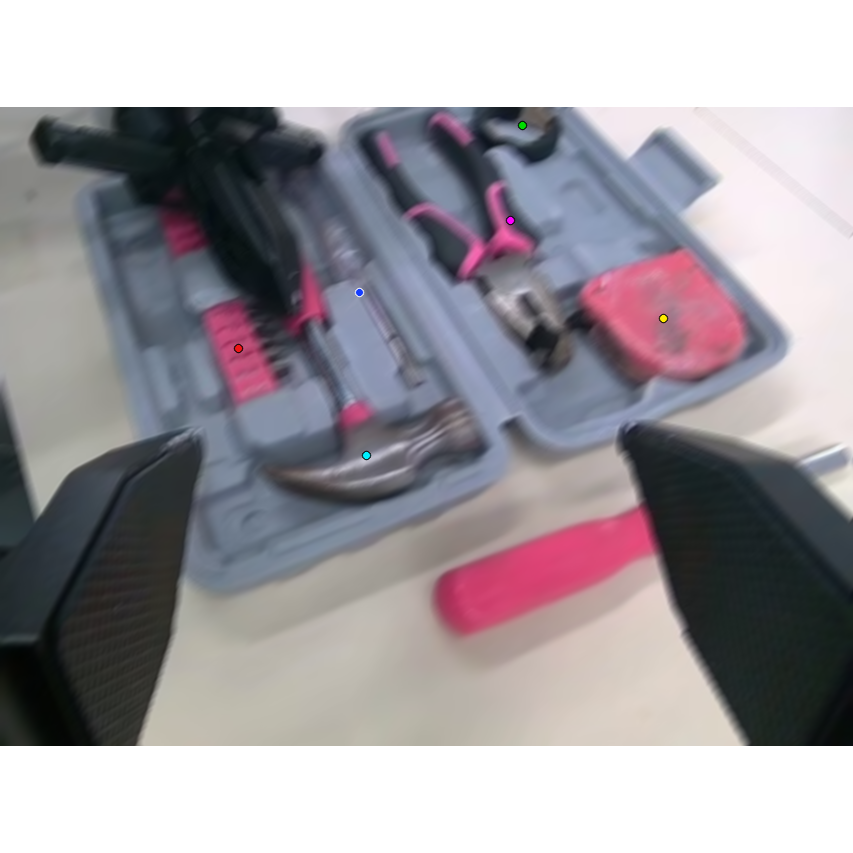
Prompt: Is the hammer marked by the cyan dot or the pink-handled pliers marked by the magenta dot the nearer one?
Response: The hammer is closer.

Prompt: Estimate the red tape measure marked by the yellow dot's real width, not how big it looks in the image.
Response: About 2.3 inches.

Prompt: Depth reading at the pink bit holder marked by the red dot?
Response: Depth: 9.4 inches.

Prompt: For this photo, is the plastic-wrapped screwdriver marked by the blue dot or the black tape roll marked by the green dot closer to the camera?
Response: I'd say the plastic-wrapped screwdriver.

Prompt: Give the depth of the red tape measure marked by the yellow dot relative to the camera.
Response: Depth: 9.7 inches.

